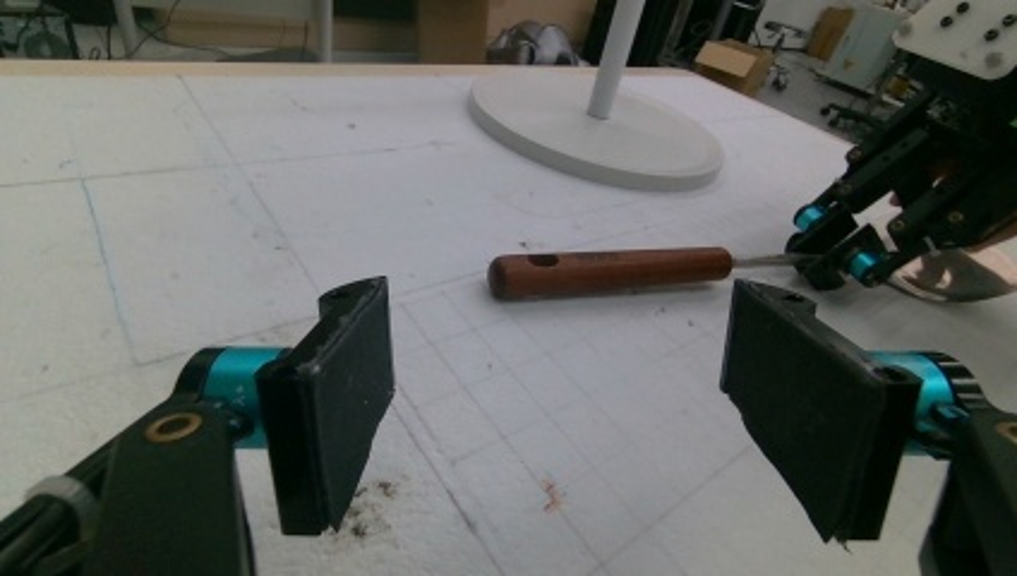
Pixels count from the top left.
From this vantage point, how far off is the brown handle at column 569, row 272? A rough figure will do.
About 23 centimeters.
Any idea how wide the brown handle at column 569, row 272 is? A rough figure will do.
I'd put it at 2 centimeters.
